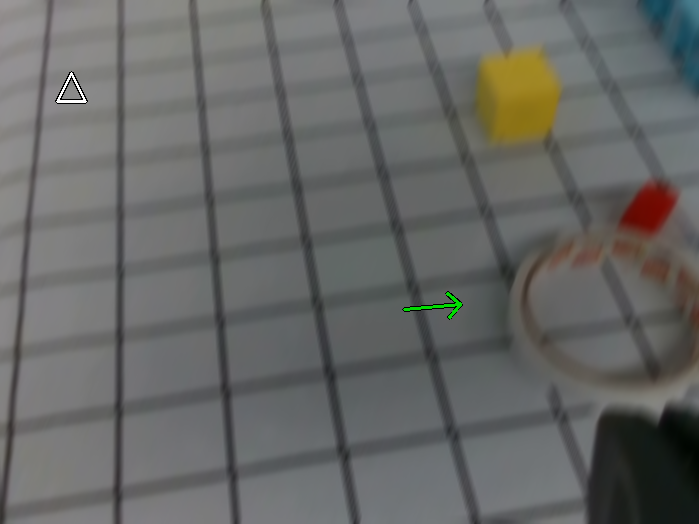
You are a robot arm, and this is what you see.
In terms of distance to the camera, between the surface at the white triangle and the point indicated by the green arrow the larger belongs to the surface at the white triangle.
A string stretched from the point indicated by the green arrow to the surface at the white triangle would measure 0.303 m.
